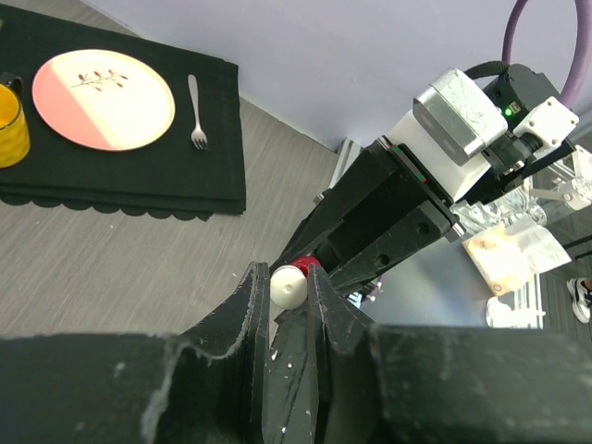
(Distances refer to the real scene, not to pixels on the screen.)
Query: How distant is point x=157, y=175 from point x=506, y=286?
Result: It comes to 72.6 centimeters.
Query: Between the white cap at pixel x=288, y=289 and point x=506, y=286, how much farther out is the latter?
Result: Just about 61.0 centimeters.
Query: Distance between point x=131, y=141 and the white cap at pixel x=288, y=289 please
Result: Around 52.7 centimeters, point to point.
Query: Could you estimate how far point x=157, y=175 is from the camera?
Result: It's 58.1 centimeters away.
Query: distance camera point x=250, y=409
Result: The camera is 6.5 centimeters from point x=250, y=409.
